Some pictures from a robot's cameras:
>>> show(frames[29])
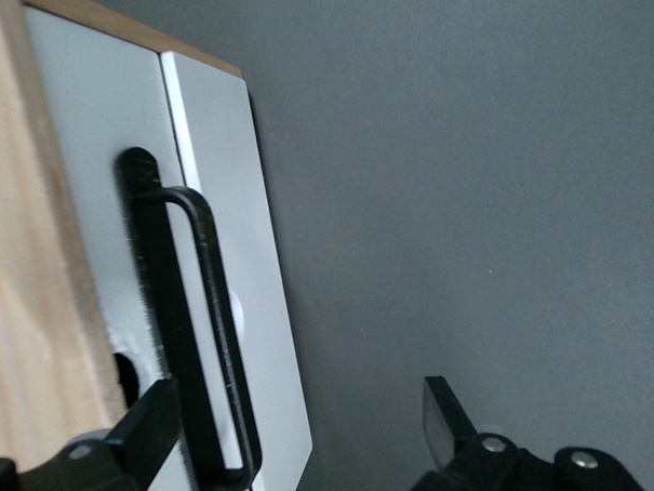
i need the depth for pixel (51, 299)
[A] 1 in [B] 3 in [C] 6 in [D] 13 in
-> C
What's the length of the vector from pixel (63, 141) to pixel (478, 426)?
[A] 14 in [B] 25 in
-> A
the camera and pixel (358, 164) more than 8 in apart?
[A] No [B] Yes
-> B
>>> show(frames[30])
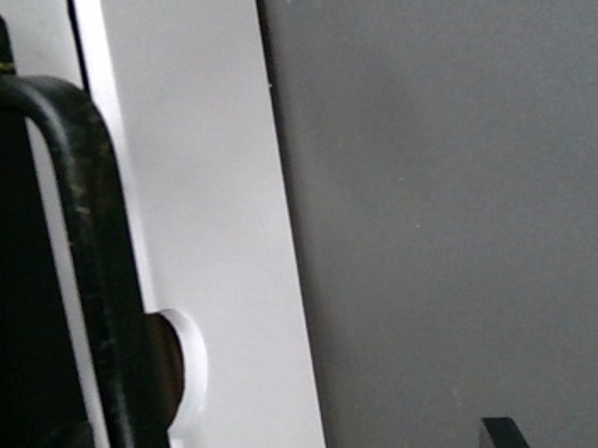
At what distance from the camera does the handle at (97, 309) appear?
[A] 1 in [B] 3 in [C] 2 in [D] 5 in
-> D
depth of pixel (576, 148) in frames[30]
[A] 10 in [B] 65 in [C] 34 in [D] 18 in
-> A
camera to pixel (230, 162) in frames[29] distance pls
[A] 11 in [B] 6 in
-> A
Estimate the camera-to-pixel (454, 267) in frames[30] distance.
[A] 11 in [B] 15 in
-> A
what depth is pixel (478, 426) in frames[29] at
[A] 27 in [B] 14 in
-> B
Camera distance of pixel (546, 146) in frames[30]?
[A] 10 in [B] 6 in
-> A
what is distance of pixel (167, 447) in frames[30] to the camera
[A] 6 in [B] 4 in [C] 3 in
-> A
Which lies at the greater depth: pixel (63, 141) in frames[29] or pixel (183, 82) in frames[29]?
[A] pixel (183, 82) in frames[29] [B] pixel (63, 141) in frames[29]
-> A
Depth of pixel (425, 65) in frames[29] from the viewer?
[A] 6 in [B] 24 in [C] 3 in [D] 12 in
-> D
